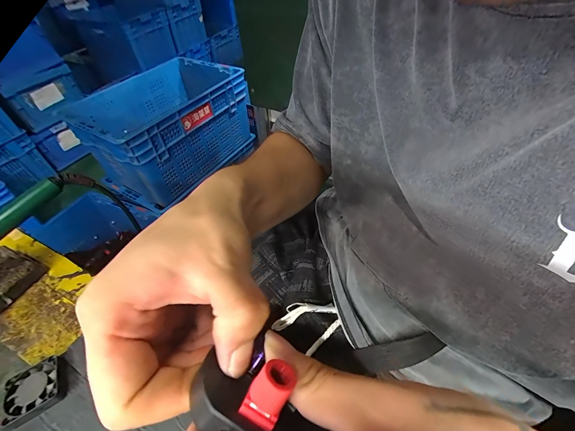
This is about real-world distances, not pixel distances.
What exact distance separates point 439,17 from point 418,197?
128 mm

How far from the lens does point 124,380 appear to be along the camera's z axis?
10.6 cm

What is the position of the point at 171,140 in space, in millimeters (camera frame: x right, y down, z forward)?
(-385, -247, 888)

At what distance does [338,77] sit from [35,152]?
1908mm

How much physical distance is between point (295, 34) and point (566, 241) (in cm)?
95.6

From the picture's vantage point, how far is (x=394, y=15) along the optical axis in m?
0.203

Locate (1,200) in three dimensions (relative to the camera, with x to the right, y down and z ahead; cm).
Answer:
(-117.5, -6.1, 110.5)

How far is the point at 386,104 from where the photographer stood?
0.229 meters

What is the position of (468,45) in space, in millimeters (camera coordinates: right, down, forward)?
(109, -103, 163)

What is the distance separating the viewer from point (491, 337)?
21.2 centimetres

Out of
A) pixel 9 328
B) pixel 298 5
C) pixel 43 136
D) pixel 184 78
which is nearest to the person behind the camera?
pixel 9 328

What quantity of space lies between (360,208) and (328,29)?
181 mm

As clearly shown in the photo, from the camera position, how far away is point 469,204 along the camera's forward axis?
0.198 meters

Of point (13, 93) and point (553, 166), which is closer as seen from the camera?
point (553, 166)

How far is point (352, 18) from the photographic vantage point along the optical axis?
0.764ft

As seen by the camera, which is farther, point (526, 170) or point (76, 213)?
point (76, 213)

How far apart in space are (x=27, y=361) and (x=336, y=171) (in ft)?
1.203

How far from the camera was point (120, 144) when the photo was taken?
75.3 centimetres

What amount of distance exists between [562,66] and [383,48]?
0.118m

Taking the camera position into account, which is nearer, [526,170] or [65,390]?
[526,170]

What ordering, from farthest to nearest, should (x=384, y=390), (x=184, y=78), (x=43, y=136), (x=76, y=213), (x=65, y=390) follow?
(x=43, y=136)
(x=184, y=78)
(x=76, y=213)
(x=65, y=390)
(x=384, y=390)

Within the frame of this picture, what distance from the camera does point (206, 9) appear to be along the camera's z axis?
83.06 inches

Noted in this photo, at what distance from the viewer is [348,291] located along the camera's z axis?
1.083 ft
